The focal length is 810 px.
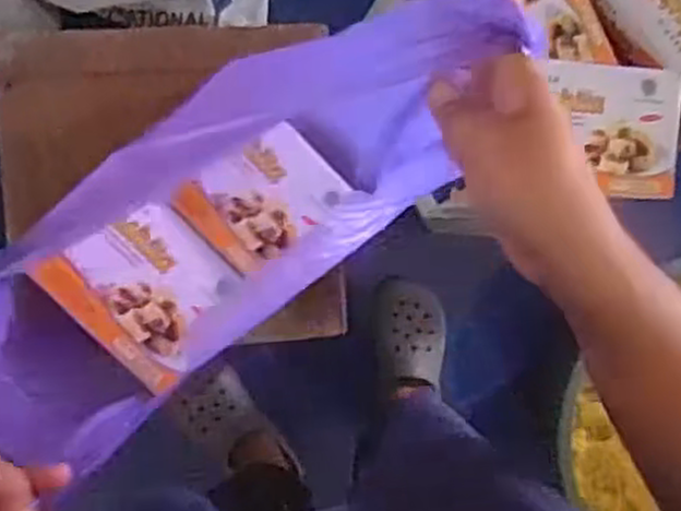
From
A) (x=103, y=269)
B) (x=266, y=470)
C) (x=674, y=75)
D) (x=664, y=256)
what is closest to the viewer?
(x=266, y=470)

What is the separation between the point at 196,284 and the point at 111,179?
10.3cm

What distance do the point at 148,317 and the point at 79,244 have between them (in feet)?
0.253

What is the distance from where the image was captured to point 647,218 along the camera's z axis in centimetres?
133.4

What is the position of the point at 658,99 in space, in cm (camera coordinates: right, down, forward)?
(27.4, -13.4, 68.7)

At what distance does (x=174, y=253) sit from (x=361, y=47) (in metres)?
0.214

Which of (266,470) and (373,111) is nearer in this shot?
(266,470)

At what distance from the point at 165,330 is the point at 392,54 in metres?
0.275

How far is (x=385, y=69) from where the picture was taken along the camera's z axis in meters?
0.610

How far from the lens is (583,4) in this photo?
72.7 cm

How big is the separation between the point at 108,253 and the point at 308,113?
0.609ft

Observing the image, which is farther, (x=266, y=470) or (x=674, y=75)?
(x=674, y=75)

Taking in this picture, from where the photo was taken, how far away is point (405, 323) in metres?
0.488

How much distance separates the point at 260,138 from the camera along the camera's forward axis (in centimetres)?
63.4

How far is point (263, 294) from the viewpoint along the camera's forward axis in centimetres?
65.2

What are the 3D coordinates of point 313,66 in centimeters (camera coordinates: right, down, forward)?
(-2.0, -14.4, 61.6)

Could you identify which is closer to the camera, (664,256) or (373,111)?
(373,111)

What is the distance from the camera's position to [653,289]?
333mm

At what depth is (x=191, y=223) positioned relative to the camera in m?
0.636

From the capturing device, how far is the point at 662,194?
0.676 m

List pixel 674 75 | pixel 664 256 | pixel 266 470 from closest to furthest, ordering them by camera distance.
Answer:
1. pixel 266 470
2. pixel 674 75
3. pixel 664 256

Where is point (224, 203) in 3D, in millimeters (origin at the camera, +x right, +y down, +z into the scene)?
(-91, -41, 639)

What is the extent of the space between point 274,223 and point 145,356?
144mm
